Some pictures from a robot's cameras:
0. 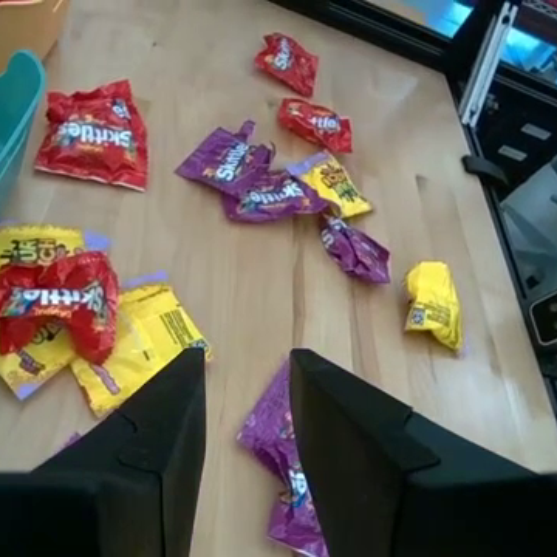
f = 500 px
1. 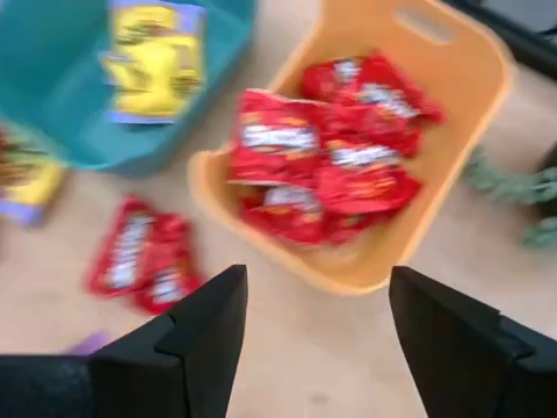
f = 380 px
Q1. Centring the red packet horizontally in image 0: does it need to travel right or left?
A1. right

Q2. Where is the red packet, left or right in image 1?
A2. left

